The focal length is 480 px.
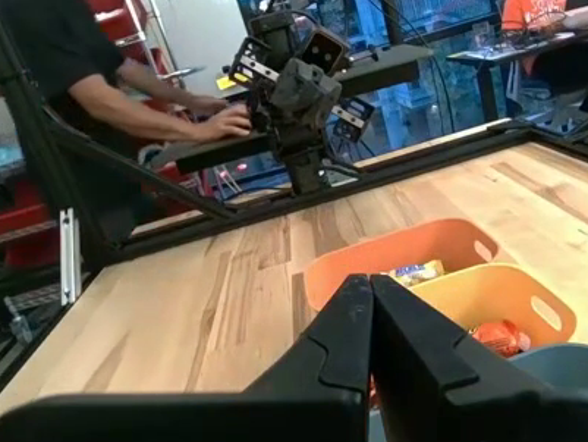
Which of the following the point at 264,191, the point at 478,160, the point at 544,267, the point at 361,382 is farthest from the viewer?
the point at 264,191

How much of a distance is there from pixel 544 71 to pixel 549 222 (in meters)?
2.990

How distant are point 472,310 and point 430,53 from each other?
0.931 meters

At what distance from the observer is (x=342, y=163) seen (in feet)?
2.597

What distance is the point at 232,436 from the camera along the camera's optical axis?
0.117ft

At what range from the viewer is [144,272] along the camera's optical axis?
721 millimetres

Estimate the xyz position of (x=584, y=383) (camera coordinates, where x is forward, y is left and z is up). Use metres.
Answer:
(0.234, -0.149, -0.084)

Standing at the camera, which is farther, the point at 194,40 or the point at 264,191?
the point at 194,40

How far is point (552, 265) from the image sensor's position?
1.356 feet

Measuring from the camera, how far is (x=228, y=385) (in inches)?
15.93

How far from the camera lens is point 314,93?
1.798 ft

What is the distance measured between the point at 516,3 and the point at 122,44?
7.018 feet

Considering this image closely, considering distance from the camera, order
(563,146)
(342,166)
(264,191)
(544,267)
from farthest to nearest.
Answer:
(264,191), (342,166), (563,146), (544,267)

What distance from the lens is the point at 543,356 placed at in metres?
0.239

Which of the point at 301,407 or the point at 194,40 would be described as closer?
the point at 301,407

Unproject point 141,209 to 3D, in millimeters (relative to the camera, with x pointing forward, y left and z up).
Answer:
(900, 279, 22)

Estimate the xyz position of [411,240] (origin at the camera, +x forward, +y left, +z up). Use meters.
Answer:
(0.431, -0.108, -0.017)

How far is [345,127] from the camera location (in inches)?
23.95

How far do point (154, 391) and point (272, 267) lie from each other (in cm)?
21.0

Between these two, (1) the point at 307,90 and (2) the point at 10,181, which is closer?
(1) the point at 307,90

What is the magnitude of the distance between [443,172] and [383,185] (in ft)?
0.314

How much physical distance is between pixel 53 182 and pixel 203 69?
2.277m

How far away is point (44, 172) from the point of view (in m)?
0.726
